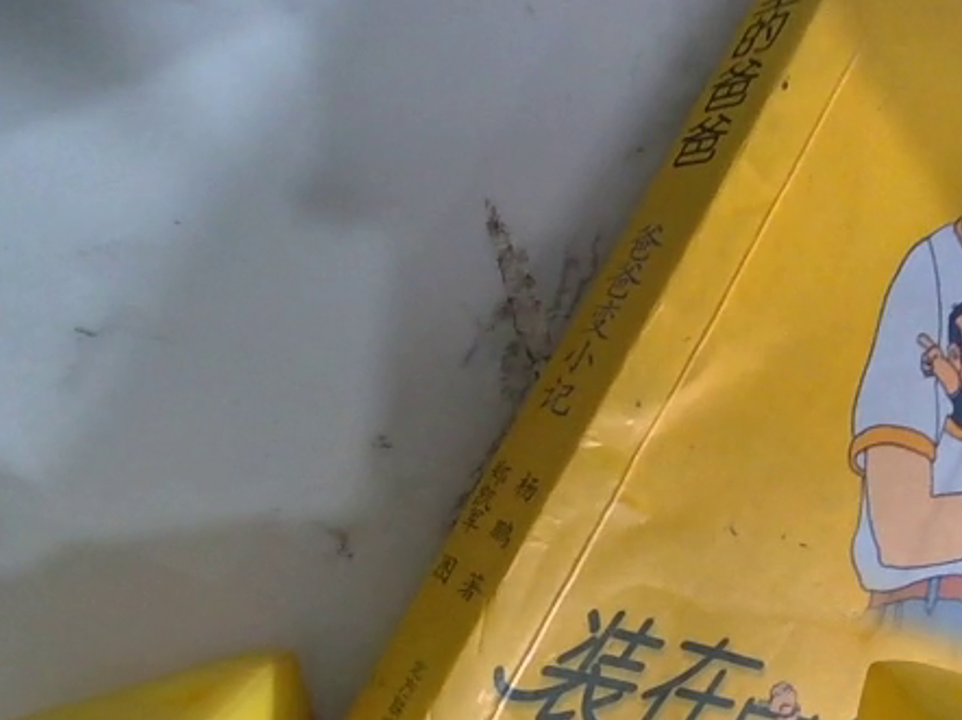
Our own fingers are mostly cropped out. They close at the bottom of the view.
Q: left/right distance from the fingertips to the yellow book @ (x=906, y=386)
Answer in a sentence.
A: Relative to the jaws, the side-to-side position of the yellow book @ (x=906, y=386) is 42 mm to the right.
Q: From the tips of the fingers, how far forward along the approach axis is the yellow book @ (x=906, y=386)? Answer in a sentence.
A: The approach-axis offset between the TCP and the yellow book @ (x=906, y=386) is 34 mm.
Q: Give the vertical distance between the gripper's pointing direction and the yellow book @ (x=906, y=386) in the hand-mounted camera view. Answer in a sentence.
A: According to the wrist camera, the yellow book @ (x=906, y=386) sits relative to the claw's center line at 23 mm up.
